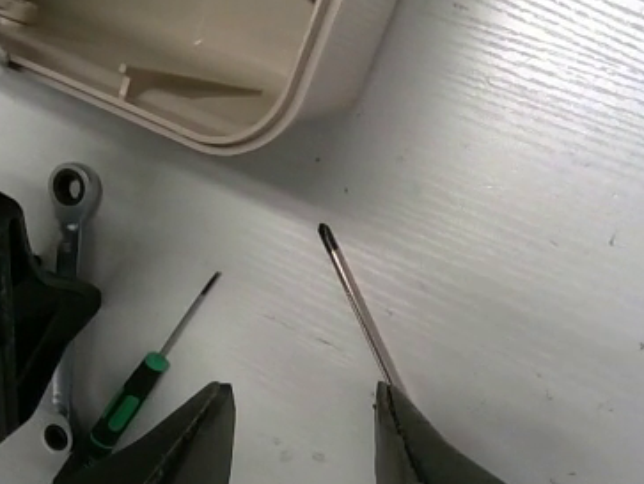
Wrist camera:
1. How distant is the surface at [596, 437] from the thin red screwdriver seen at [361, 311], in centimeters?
10.5 cm.
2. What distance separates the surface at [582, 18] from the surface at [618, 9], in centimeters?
1.2 cm.
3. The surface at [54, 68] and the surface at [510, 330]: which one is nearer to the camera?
The surface at [54, 68].
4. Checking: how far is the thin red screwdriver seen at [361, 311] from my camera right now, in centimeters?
28.3 cm.
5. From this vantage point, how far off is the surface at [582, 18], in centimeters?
25.2 cm.
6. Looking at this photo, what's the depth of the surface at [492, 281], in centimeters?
26.9 cm.
